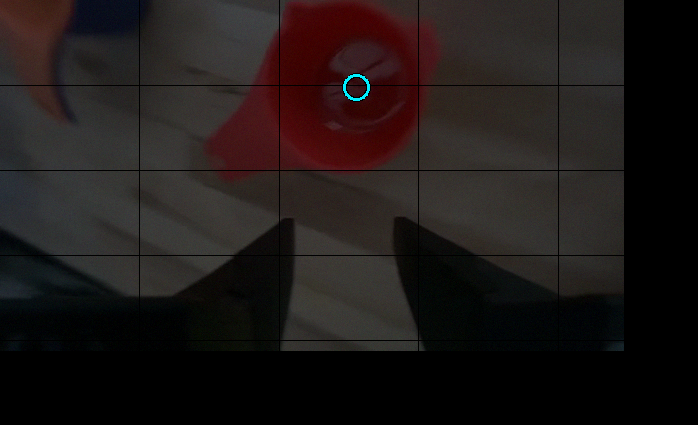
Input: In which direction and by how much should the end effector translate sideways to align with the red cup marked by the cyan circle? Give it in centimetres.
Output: Right 1.2 cm
